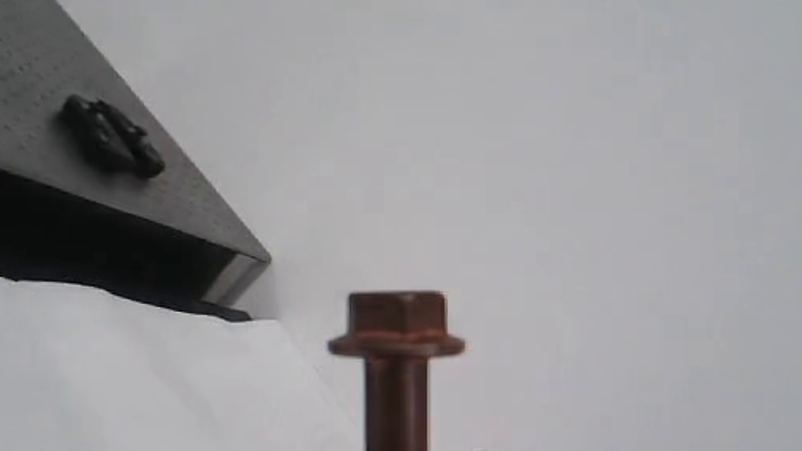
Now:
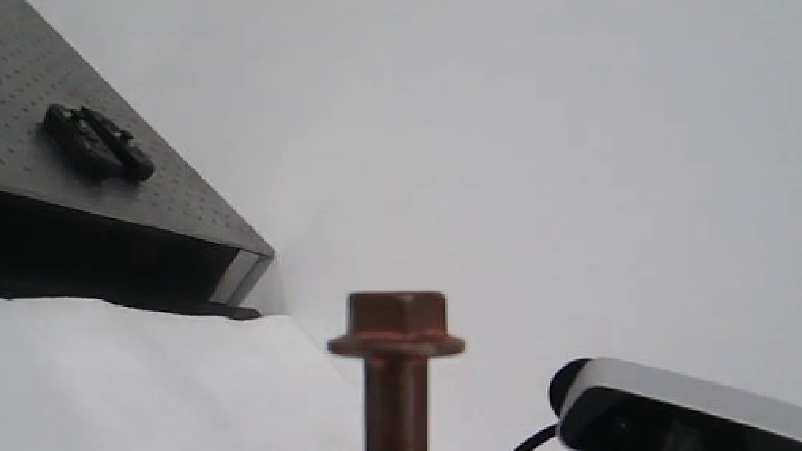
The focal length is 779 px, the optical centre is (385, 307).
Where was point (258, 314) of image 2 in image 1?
[249, 317]
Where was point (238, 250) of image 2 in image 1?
[235, 253]
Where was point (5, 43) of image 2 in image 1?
[28, 31]
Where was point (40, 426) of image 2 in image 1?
[38, 407]
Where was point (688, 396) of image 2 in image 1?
moved
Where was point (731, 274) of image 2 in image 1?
[713, 321]
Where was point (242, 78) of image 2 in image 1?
[256, 87]
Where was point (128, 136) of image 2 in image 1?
[142, 133]
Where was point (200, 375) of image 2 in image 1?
[192, 372]
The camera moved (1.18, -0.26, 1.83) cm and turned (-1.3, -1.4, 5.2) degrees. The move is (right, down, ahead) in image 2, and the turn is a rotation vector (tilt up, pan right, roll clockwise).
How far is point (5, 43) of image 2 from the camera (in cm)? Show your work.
Match in image 1: (28, 31)
Lens distortion: small
With the camera's turn undone = (28, 31) rotated by (1.3, 1.4, -5.2) degrees = (24, 47)
Disparity in x = 24 - 5 = 19 px
Pixels from centre = 24 - 385 = -361 px
Depth = (focal length * move right - pixels from centre * move ahead) / disparity = (779 * 1.18 - (-361) * 1.83) / 19 = (919.22 - (-660.63)) / 19 = 1579.85 / 19 = 83.1 cm
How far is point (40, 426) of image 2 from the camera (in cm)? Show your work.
Match in image 1: (38, 407)
Lens distortion: small
With the camera's turn undone = (38, 407) rotated by (1.3, 1.4, -5.2) degrees = (71, 418)
Disparity in x = 71 - 40 = 31 px
Pixels from centre = 71 - 385 = -314 px
Depth = (focal length * move right - pixels from centre * move ahead) / disparity = (779 * 1.18 - (-314) * 1.83) / 31 = (919.22 - (-574.62)) / 31 = 1493.84 / 31 = 48.2 cm
